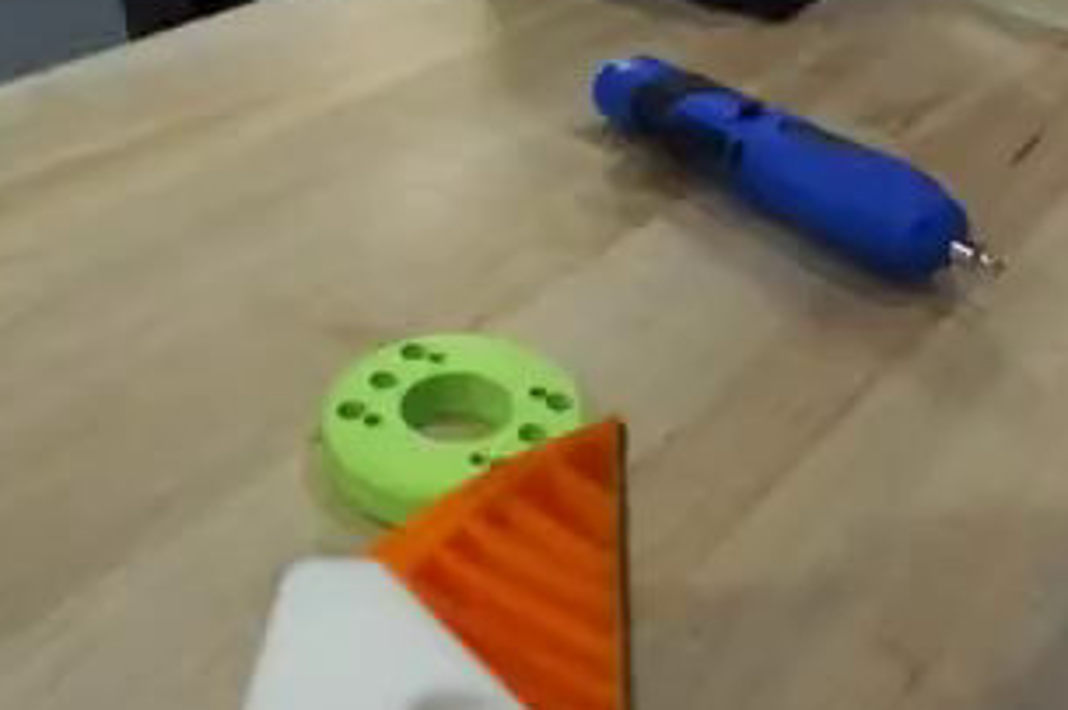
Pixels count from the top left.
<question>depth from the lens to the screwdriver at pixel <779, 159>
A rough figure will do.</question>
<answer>56 cm.</answer>
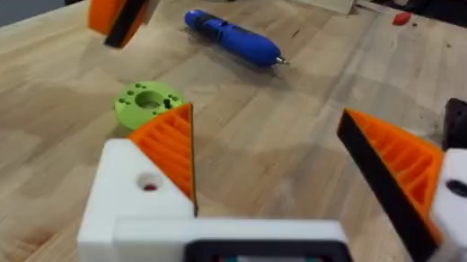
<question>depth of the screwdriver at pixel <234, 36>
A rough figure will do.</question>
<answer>56 cm.</answer>
